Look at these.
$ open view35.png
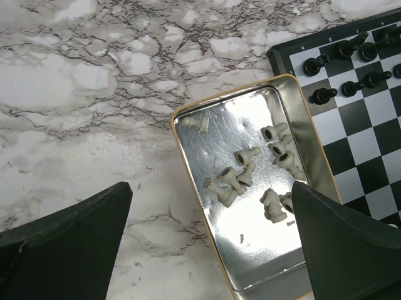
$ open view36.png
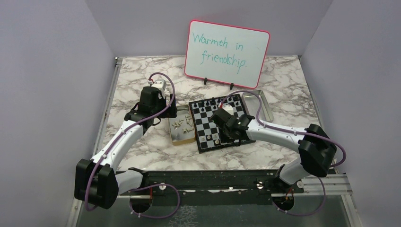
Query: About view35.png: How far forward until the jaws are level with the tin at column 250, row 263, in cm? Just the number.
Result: 0.9
